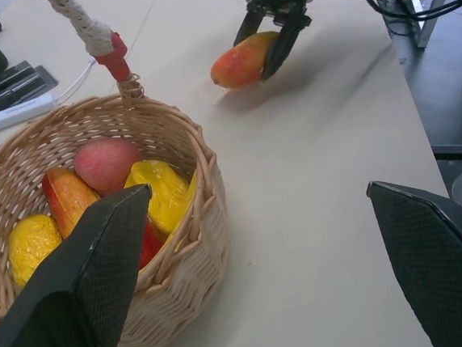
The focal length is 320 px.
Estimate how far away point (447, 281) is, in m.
0.07
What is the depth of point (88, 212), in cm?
7.5
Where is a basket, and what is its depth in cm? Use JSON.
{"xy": [199, 217], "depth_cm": 17.6}
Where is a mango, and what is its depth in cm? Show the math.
Position in the image: (237, 61)
Opposite edges: (216, 84), (270, 48)
Span in pixels = √((270 − 216)² + (84 − 48)²) = 65 px
Real span ≈ 7.3 cm
Distance from the camera = focal length × real span / span in pixels = 320 × 7.3 / 65 = 35.9 cm
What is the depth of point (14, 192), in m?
0.27
